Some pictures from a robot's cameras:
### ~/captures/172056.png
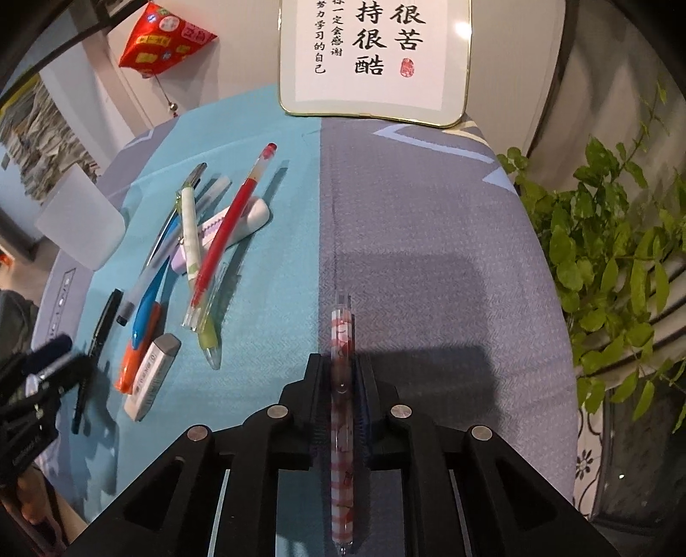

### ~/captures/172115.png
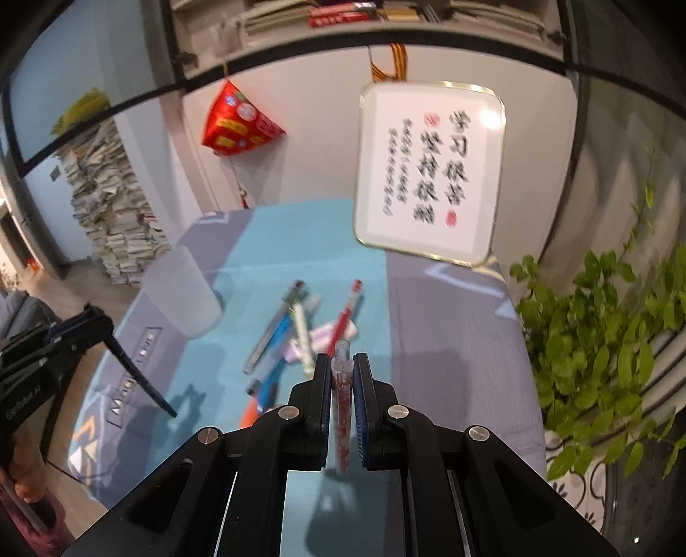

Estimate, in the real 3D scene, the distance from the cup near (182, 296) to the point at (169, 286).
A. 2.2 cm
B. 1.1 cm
A. 2.2 cm
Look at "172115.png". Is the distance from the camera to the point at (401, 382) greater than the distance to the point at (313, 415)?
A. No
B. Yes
B. Yes
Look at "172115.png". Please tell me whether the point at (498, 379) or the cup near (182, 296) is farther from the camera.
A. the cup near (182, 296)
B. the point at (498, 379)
A. the cup near (182, 296)
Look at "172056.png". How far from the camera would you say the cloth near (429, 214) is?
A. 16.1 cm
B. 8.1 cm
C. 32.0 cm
A. 16.1 cm
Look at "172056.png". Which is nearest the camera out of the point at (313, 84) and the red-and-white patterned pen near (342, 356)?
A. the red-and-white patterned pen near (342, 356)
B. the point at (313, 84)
A. the red-and-white patterned pen near (342, 356)
